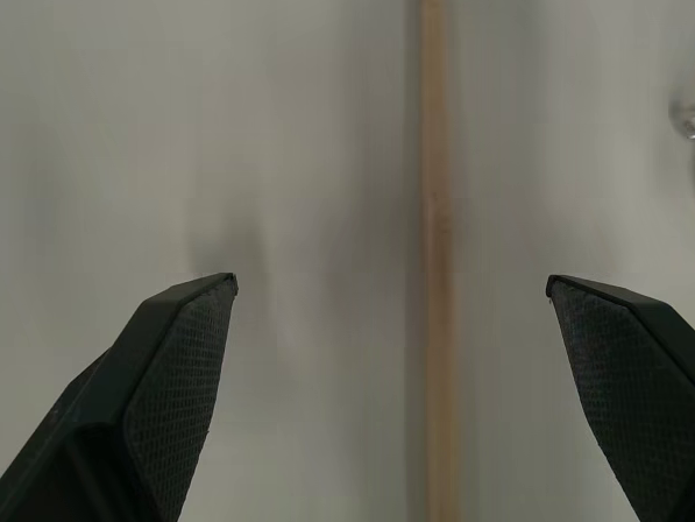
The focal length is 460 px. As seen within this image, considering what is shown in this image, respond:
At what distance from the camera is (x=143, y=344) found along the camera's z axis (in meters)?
0.066

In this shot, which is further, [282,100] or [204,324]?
[282,100]

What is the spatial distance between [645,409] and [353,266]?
0.249 feet

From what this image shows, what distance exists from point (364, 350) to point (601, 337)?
2.43 inches

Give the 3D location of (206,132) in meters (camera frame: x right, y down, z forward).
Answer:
(-0.038, -0.035, 0.125)

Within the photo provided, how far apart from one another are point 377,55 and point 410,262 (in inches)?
2.34

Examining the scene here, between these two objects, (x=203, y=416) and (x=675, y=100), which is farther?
(x=675, y=100)

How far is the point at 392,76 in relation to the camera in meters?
0.129

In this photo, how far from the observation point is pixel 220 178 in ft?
0.409

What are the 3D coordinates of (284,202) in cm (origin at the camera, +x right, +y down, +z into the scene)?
(-1.7, -1.6, 12.6)

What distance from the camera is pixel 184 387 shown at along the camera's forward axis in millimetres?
73

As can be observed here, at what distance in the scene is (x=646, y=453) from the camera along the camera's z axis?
6.8 centimetres

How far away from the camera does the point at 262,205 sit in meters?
0.126

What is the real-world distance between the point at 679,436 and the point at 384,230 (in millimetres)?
82

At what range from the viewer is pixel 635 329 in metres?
0.071

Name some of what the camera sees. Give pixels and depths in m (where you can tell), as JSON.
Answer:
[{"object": "table", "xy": [154, 113]}, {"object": "wooden chopstick", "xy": [434, 266], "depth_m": 0.128}]

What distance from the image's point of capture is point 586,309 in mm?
87

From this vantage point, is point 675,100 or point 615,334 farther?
point 675,100
